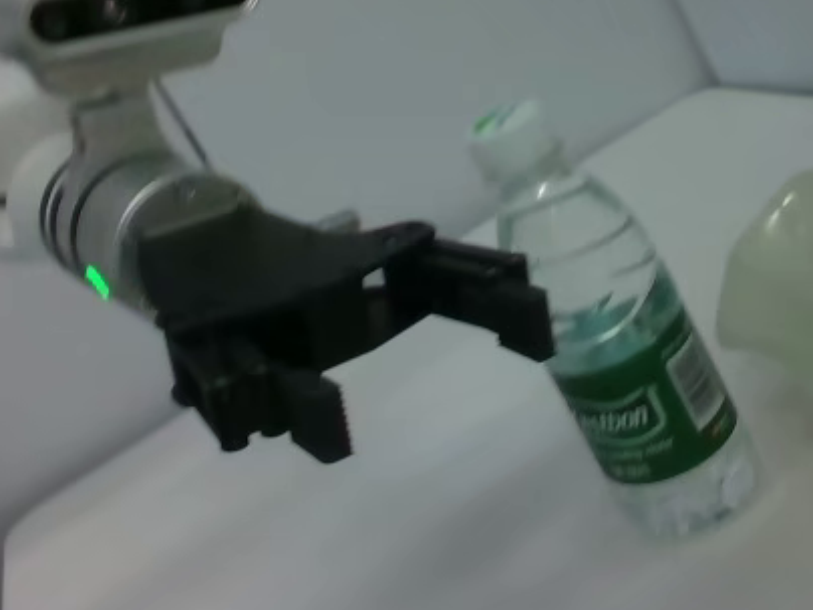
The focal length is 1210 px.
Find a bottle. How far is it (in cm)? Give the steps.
Location: (624, 361)
Opposite edges: (501, 112), (712, 526)
Span in the image = √((712 - 501)² + (526 - 112)²) = 465 px
Actual span ≈ 17.8 cm
Distance from the camera = focal length · actual span / span in the image = 1210 · 17.8 / 465 = 46.3 cm
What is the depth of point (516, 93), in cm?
91.4
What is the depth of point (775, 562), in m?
0.434
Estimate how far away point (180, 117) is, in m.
0.841
